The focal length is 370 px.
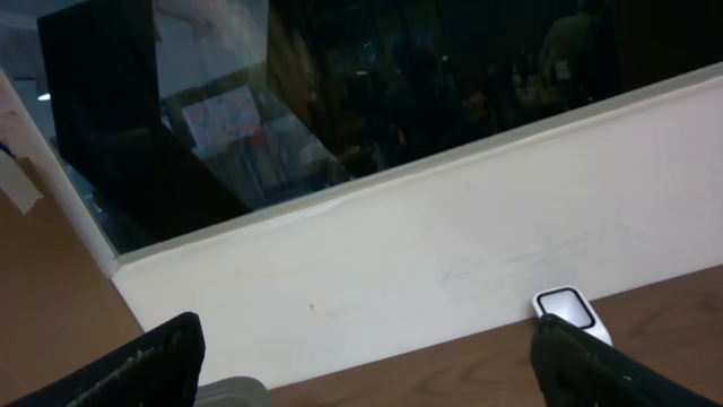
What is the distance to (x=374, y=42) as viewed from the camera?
0.62 metres

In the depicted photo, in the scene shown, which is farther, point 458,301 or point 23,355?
point 458,301

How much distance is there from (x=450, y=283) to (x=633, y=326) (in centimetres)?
32.5

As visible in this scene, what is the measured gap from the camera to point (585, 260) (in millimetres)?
707

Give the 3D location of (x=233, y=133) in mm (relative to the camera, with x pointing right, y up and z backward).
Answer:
(-235, 125, -659)

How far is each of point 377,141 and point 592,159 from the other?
38.3cm

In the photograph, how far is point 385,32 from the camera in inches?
24.06

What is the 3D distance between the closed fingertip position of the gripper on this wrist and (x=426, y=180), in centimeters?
57.7

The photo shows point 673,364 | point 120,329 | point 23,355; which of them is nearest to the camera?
point 23,355

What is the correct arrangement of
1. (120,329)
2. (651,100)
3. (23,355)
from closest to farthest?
1. (23,355)
2. (651,100)
3. (120,329)

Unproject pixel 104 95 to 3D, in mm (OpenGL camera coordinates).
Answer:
(-453, 188, -633)

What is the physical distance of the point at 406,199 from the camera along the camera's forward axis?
66.6cm

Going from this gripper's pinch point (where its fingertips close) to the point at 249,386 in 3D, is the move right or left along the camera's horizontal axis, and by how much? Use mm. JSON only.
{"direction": "left", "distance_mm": 128}

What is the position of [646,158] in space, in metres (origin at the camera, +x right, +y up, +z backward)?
(0.504, 0.080, -0.647)

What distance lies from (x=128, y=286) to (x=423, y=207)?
59.4 centimetres

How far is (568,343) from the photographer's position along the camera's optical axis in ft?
0.26

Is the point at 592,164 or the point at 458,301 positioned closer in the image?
the point at 592,164

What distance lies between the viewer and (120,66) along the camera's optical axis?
619 mm

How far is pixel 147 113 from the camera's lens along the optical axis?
0.65 m

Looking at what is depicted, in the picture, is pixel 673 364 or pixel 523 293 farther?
pixel 523 293

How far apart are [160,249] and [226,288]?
14.7 cm

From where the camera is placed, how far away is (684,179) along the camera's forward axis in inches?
25.91

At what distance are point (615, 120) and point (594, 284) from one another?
0.32 meters

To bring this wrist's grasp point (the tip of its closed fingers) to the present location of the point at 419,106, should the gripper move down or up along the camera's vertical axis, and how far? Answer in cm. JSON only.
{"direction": "up", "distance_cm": 20.5}

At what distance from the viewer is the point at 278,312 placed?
0.73 m

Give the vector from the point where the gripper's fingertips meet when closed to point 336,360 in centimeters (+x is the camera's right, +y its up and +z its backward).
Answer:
(-5.8, -29.6, -67.7)

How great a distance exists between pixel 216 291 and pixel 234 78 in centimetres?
40.4
